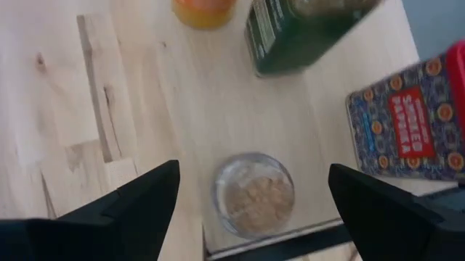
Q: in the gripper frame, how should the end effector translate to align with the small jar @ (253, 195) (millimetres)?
About 2 millimetres left and 5 millimetres down.
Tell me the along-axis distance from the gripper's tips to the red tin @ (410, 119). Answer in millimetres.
The red tin @ (410, 119): 25 millimetres.
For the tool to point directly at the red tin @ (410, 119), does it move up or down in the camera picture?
Up.
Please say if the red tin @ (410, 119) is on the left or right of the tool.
From what I can see, right.
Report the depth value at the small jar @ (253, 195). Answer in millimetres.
Looks like 101 millimetres.
